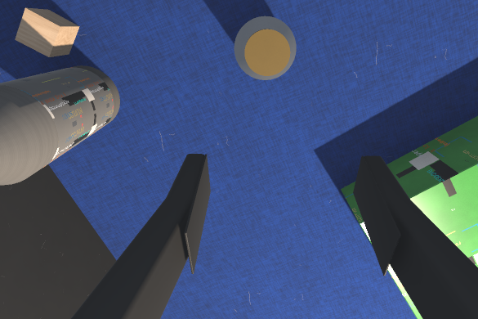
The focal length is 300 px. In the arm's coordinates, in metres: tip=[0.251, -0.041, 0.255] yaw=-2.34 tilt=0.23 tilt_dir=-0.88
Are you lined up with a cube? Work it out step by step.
Cube: pixel (46, 32)
Where the gripper would land: (264, 83)
Offset right in the picture ≈ -0.197 m
Offset up in the picture ≈ 0.050 m
Picture right, in the arm's axes = (cos(yaw), sin(yaw)) = (cos(-2.34), sin(-2.34)) = (-0.696, -0.718)
Picture up, in the arm's axes = (-sin(yaw), cos(yaw)) = (0.718, -0.696)
Move = offset right × picture right + offset up × picture up = -0.197 × (-0.696, -0.718) + 0.050 × (0.718, -0.696) = (0.173, 0.107) m
New position = tip + move = (0.251, -0.041) + (0.173, 0.107) = (0.424, 0.066) m
Distance to move = √(0.173² + 0.107²) = 0.203 m
Lined up (within 0.02 m)? 0.203 ≥ 0.02, so no
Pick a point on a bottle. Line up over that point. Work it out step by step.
Bottle: pixel (265, 47)
Where the gripper would land: (264, 83)
Offset right in the picture ≈ -0.006 m
Offset up in the picture ≈ 0.045 m
Picture right, in the arm's axes = (cos(yaw), sin(yaw)) = (cos(-2.34), sin(-2.34)) = (-0.696, -0.718)
Picture up, in the arm's axes = (-sin(yaw), cos(yaw)) = (0.718, -0.696)
Move = offset right × picture right + offset up × picture up = -0.006 × (-0.696, -0.718) + 0.045 × (0.718, -0.696) = (0.036, -0.027) m
New position = tip + move = (0.251, -0.041) + (0.036, -0.027) = (0.287, -0.068) m
Distance to move = √(0.036² + (-0.027)²) = 0.045 m
Lined up to begin with (within 0.02 m)? 0.045 ≥ 0.02, so no
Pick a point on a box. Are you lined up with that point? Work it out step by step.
Box: pixel (471, 191)
Where the gripper would land: (264, 83)
Offset right in the picture ≈ 0.200 m
Offset up in the picture ≈ -0.092 m
Picture right, in the arm's axes = (cos(yaw), sin(yaw)) = (cos(-2.34), sin(-2.34)) = (-0.696, -0.718)
Picture up, in the arm's axes = (-sin(yaw), cos(yaw)) = (0.718, -0.696)
Move = offset right × picture right + offset up × picture up = 0.200 × (-0.696, -0.718) + (-0.092) × (0.718, -0.696) = (-0.205, -0.080) m
New position = tip + move = (0.251, -0.041) + (-0.205, -0.080) = (0.046, -0.121) m
Distance to move = √((-0.205)² + (-0.080)²) = 0.220 m
Lined up (within 0.02 m)? 0.220 ≥ 0.02, so no
